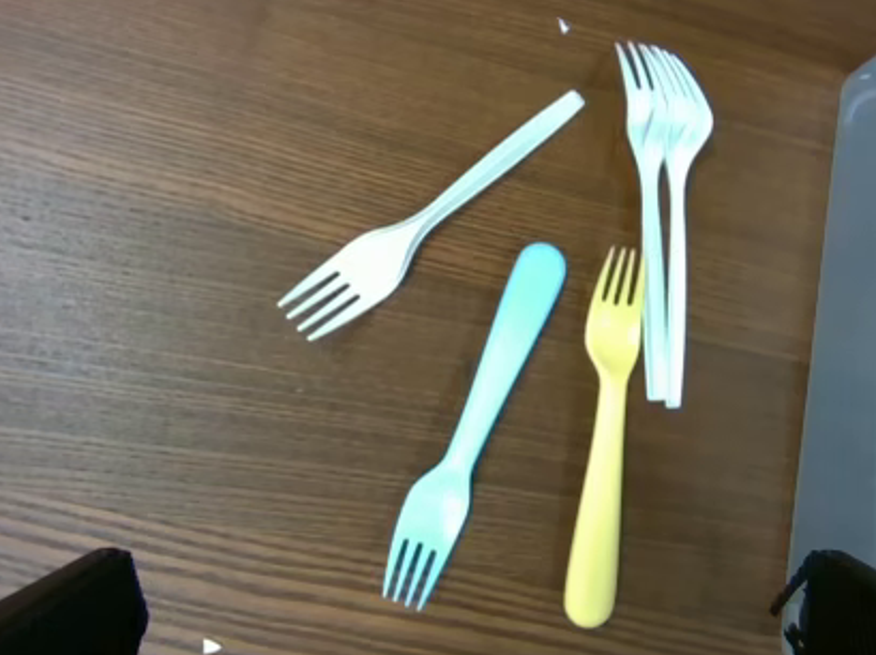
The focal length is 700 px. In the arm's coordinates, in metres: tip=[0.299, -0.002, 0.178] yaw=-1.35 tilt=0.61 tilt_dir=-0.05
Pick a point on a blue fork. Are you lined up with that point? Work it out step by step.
Blue fork: at (433, 516)
Going straight down, the gripper lands at: (383, 480)
Offset right in the image ~ 0.019 m
Offset up in the image ~ -0.015 m
Image right, in the arm's axes = (cos(yaw), sin(yaw)) = (cos(-1.35), sin(-1.35)) = (0.219, -0.976)
Image up, in the arm's axes = (-sin(yaw), cos(yaw)) = (0.976, 0.219)
Move = offset right * image right + offset up * image up = 0.019 * (0.219, -0.976) + (-0.015) * (0.976, 0.219) = (-0.010, -0.022) m
Goal = tip + move = (0.299, -0.002) + (-0.010, -0.022) = (0.289, -0.024) m
Length of the move = sqrt((-0.010)**2 + (-0.022)**2) = 0.024 m
Lined up (within 0.02 m)? 0.024 >= 0.02, so no
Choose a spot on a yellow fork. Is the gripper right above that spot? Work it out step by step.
Yellow fork: at (613, 313)
Going straight down, the gripper lands at: (383, 480)
Offset right in the image ~ 0.097 m
Offset up in the image ~ 0.072 m
Image right, in the arm's axes = (cos(yaw), sin(yaw)) = (cos(-1.35), sin(-1.35)) = (0.219, -0.976)
Image up, in the arm's axes = (-sin(yaw), cos(yaw)) = (0.976, 0.219)
Move = offset right * image right + offset up * image up = 0.097 * (0.219, -0.976) + 0.072 * (0.976, 0.219) = (0.092, -0.079) m
Goal = tip + move = (0.299, -0.002) + (0.092, -0.079) = (0.391, -0.081) m
Length of the move = sqrt(0.092**2 + (-0.079)**2) = 0.121 m
Lined up (within 0.02 m)? 0.121 >= 0.02, so no
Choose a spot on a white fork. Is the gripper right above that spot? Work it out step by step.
White fork: at (360, 272)
Going straight down, the gripper lands at: (383, 480)
Offset right in the image ~ -0.012 m
Offset up in the image ~ 0.084 m
Image right, in the arm's axes = (cos(yaw), sin(yaw)) = (cos(-1.35), sin(-1.35)) = (0.219, -0.976)
Image up, in the arm's axes = (-sin(yaw), cos(yaw)) = (0.976, 0.219)
Move = offset right * image right + offset up * image up = -0.012 * (0.219, -0.976) + 0.084 * (0.976, 0.219) = (0.079, 0.030) m
Goal = tip + move = (0.299, -0.002) + (0.079, 0.030) = (0.378, 0.028) m
Length of the move = sqrt(0.079**2 + 0.030**2) = 0.085 m
Lined up (within 0.02 m)? 0.085 >= 0.02, so no
